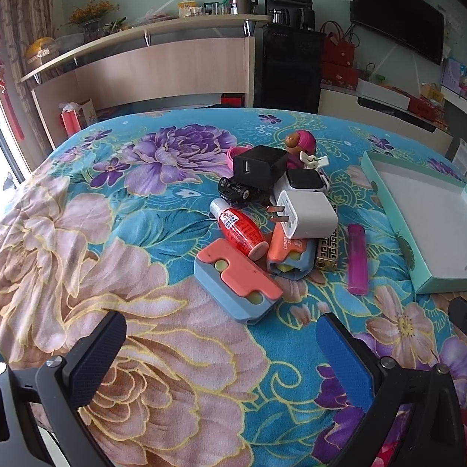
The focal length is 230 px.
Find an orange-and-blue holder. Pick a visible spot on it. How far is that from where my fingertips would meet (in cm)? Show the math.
Where the fingertips would meet: at (219, 305), depth ≈ 13.1 cm
Orange-and-blue holder: at (230, 286), depth ≈ 16.3 cm
Ahead = object depth - fingertip depth = 16.3 - 13.1 = 3.2 cm
Right of the fingertips ≈ 0.8 cm
Down from the fingertips ≈ -0.6 cm
Total distance = sqrt(ahead^2 + right^2 + down^2) = sqrt(3.2^2 + 0.8^2 + (-0.6)^2) = 3.4 cm
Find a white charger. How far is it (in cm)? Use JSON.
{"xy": [304, 214], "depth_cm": 17.2}
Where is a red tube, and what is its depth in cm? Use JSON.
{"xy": [236, 226], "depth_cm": 19.9}
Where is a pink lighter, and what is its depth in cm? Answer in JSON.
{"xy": [358, 256], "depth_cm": 18.6}
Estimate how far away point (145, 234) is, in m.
0.220
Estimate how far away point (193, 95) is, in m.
1.372
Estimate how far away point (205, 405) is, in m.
0.126
